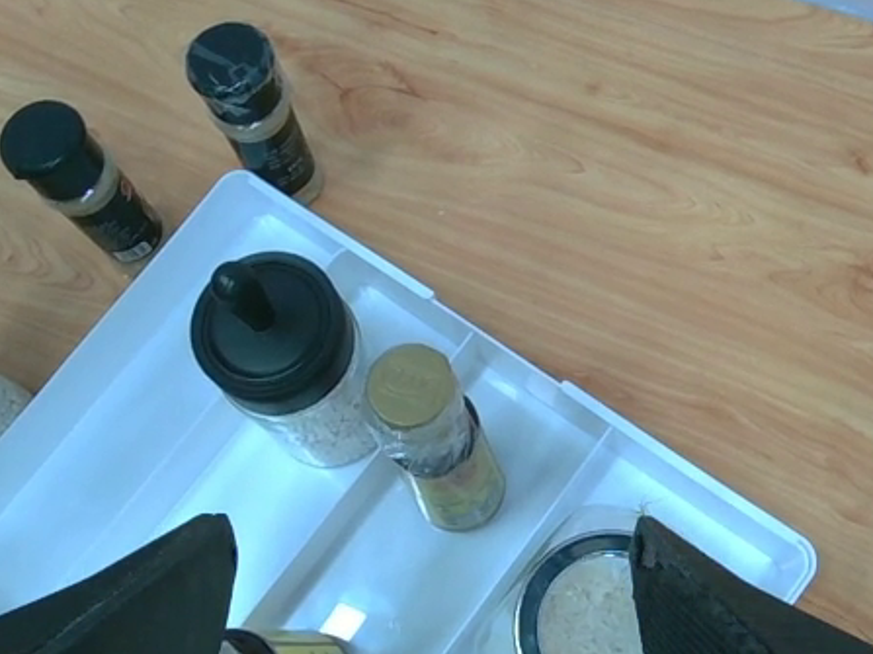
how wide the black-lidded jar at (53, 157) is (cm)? My estimate is 4cm.
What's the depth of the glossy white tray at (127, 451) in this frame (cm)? About 44cm.
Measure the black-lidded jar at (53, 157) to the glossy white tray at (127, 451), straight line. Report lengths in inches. ~6in
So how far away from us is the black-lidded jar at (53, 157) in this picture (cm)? 38cm or so.
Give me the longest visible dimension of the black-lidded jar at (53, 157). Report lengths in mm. About 94mm.
